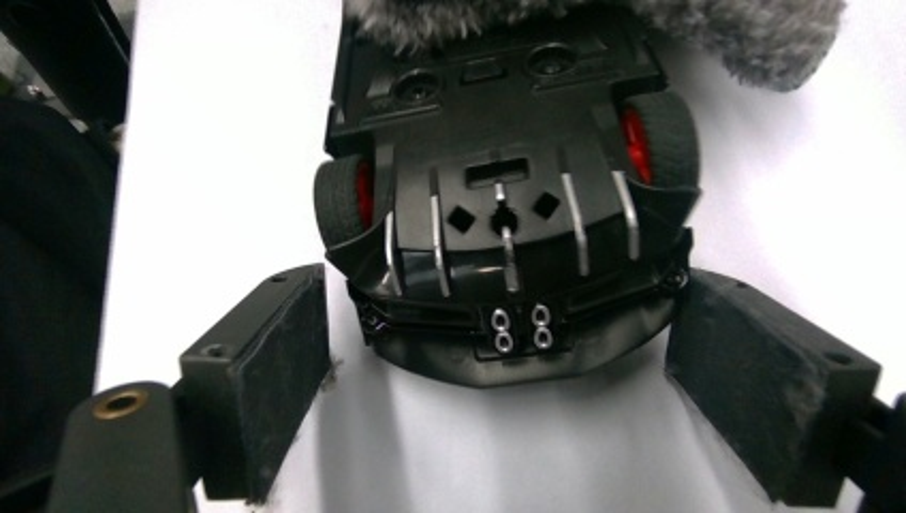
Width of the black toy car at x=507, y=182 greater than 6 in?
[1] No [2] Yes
1
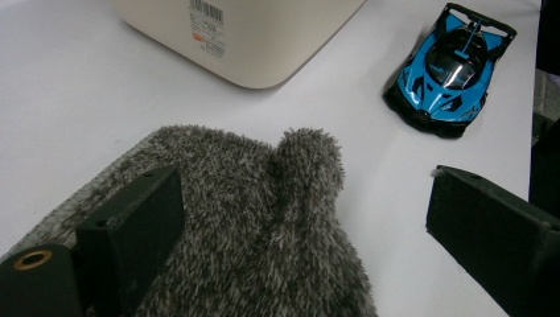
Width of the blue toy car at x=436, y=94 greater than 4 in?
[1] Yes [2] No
2
